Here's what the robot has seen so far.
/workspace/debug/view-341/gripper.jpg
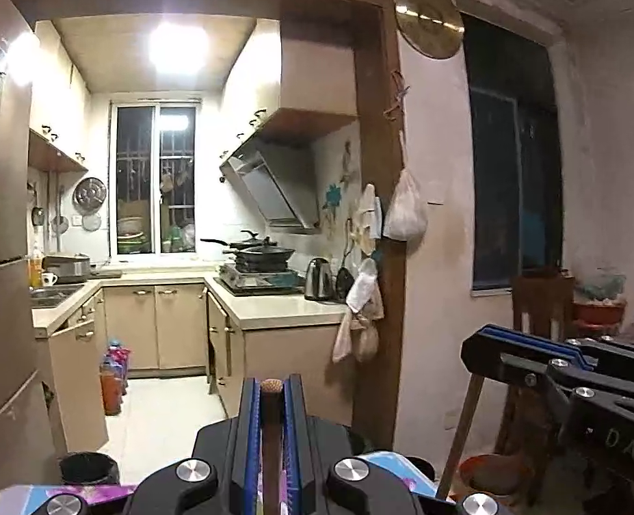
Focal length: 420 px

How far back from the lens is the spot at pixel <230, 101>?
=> 2.80 m
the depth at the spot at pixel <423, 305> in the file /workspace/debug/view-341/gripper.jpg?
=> 1.63 m
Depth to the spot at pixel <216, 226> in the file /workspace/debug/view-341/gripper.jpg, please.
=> 3.49 m
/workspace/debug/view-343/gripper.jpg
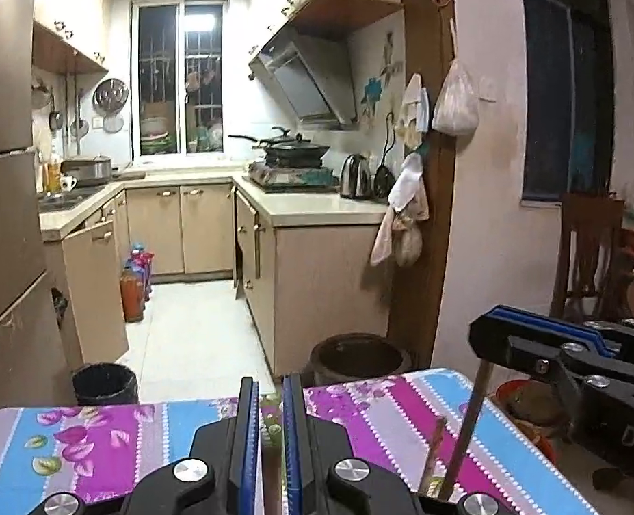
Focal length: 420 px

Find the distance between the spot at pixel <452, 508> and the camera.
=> 0.07 m
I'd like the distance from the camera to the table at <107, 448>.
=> 0.45 m
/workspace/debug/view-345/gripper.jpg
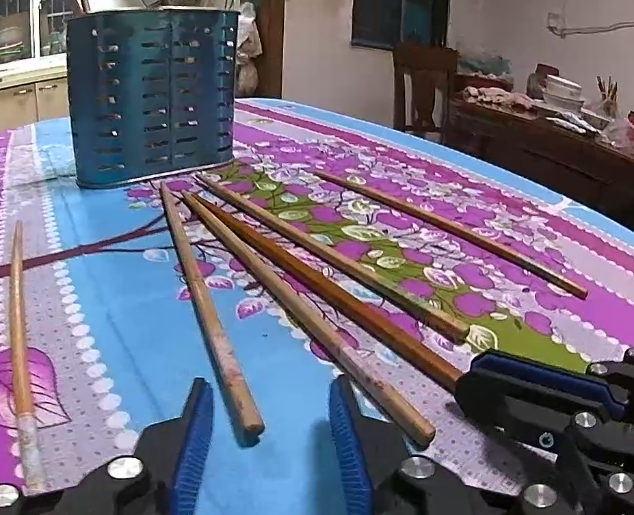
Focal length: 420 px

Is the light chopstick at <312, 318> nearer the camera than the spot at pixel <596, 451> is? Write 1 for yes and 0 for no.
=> 0
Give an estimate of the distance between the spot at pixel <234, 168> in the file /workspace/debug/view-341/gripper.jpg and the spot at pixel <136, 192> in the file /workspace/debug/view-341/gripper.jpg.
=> 1.04 m
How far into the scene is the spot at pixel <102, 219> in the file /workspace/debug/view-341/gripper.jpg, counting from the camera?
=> 3.11 m
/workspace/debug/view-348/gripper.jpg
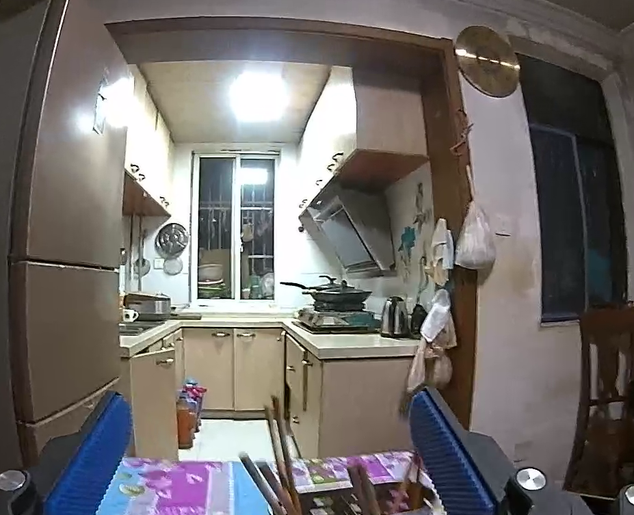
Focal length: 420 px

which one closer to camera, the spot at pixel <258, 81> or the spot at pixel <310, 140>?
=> the spot at pixel <258, 81>
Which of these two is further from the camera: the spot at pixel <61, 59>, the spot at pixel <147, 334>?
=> the spot at pixel <147, 334>
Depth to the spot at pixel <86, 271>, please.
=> 0.98 m
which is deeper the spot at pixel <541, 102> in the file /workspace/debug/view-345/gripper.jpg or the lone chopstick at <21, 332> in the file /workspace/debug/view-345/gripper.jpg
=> the spot at pixel <541, 102> in the file /workspace/debug/view-345/gripper.jpg
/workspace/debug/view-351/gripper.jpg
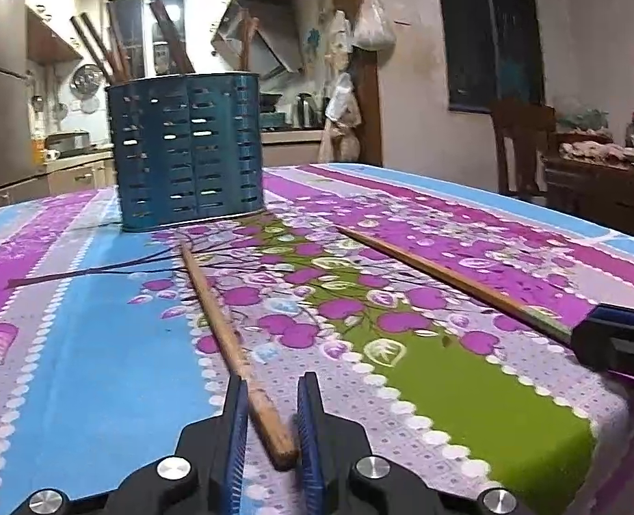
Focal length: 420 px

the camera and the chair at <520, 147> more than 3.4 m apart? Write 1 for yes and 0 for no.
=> 0
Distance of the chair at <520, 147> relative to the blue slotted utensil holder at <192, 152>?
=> 1.95 m
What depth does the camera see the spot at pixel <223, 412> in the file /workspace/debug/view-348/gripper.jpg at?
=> 3.05 m
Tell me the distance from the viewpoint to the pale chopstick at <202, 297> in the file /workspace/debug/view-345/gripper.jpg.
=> 0.17 m
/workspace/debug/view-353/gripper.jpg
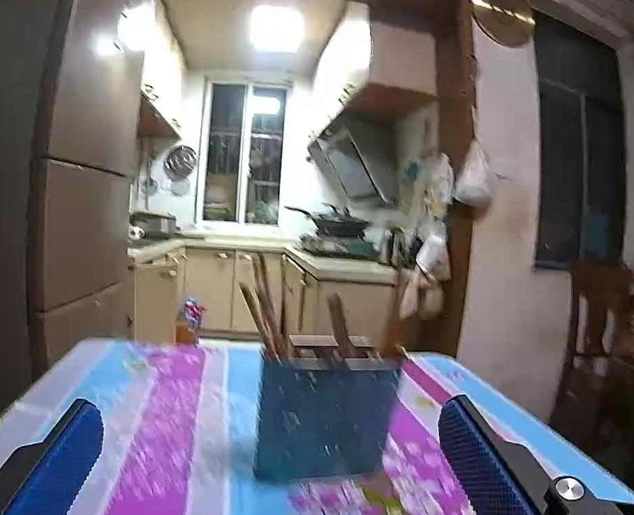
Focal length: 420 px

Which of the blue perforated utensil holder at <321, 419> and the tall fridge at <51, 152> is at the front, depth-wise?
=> the blue perforated utensil holder
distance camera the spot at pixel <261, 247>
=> 3.24 m
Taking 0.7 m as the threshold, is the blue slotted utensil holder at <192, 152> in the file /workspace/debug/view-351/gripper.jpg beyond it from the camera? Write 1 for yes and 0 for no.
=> 0
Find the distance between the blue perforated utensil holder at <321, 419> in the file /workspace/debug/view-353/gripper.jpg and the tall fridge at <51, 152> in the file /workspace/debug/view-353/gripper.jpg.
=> 0.80 m
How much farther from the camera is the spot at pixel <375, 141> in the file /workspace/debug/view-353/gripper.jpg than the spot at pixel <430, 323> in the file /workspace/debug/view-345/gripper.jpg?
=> 2.29 m
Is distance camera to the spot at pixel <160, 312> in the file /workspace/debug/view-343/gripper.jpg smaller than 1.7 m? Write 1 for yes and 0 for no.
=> 0
